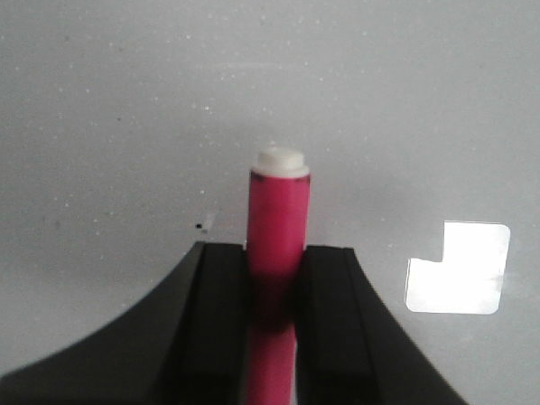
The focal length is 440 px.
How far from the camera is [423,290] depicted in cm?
13.3

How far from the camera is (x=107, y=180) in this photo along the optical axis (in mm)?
126

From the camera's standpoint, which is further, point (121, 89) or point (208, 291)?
point (121, 89)

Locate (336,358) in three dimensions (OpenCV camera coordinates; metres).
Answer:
(0.011, 0.026, 0.076)

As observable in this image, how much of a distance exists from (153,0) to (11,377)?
3.64 inches

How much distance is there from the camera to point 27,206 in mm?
128

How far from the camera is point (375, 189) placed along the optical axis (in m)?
0.13

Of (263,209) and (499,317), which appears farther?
(499,317)

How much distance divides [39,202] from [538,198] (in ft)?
0.47

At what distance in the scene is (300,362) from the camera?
98 millimetres

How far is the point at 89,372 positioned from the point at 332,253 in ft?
0.20

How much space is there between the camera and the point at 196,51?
0.385 feet

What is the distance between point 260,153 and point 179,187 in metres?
0.03

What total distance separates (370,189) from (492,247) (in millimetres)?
40

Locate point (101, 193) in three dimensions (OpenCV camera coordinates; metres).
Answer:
(-0.048, -0.003, 0.127)

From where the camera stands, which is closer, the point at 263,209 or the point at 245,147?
the point at 263,209

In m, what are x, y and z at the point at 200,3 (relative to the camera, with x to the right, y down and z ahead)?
(-0.018, -0.052, 0.115)

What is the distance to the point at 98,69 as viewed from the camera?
0.12 meters

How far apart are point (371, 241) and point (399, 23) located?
2.39 inches

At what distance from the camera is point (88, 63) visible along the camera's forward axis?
11.8 centimetres

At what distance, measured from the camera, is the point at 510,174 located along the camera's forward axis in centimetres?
12.5
